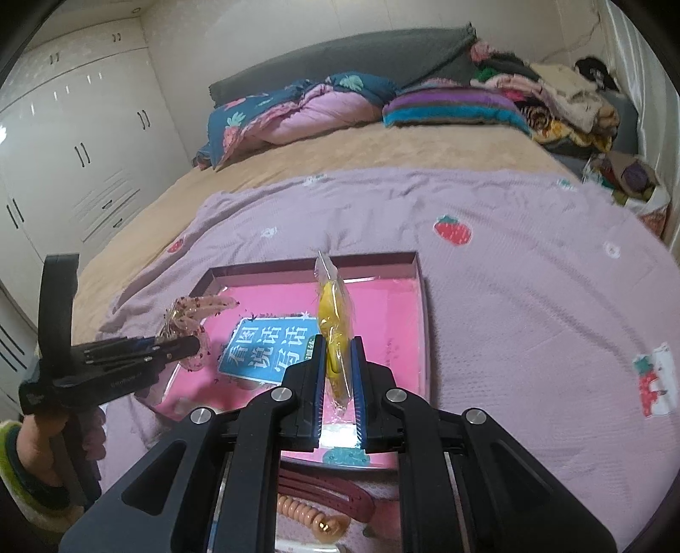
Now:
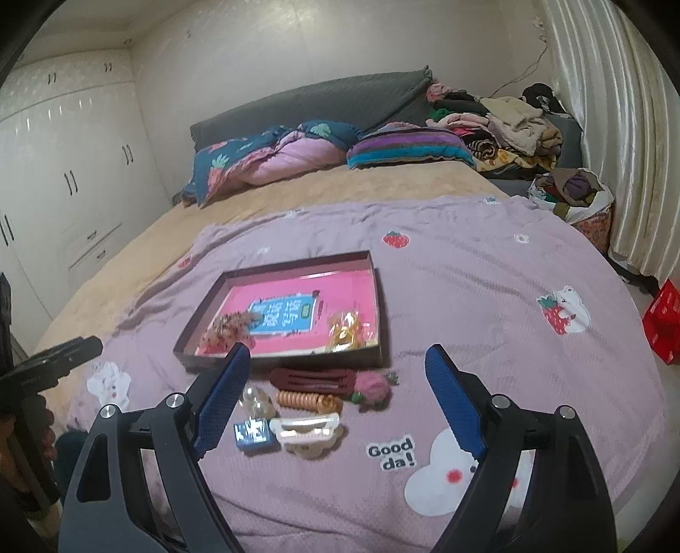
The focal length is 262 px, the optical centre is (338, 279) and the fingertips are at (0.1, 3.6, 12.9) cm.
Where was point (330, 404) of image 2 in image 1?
[331, 533]
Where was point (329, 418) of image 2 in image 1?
[328, 548]
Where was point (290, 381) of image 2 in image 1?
[282, 482]
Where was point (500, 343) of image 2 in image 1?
[586, 438]
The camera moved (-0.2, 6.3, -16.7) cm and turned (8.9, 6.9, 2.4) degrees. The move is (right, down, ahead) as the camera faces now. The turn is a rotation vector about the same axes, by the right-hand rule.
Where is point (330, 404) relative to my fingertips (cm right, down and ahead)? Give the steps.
Same point in image 1: (331, 533)
Lens distortion: too large to triangulate
Depth by eye ≈ 26.4 cm
Right of the camera ≈ -0.8 cm
Down from the camera ≈ 13.7 cm
Offset = (right, down, depth) - fingertips = (-0.8, 13.7, 26.4) - (0.1, 3.6, 12.9) = (-0.9, 10.1, 13.5) cm
If I closed now, would that point be between the fingertips? no
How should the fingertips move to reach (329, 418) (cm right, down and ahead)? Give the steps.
Same point in image 1: (328, 548)
Lens distortion: too large to triangulate
Depth by eye ≈ 24.1 cm
Right of the camera ≈ -0.9 cm
Down from the camera ≈ 14.2 cm
Offset = (right, down, depth) - fingertips = (-0.9, 14.2, 24.1) - (0.1, 3.6, 12.9) = (-1.0, 10.6, 11.2) cm
If I closed now, would that point be between the fingertips? no
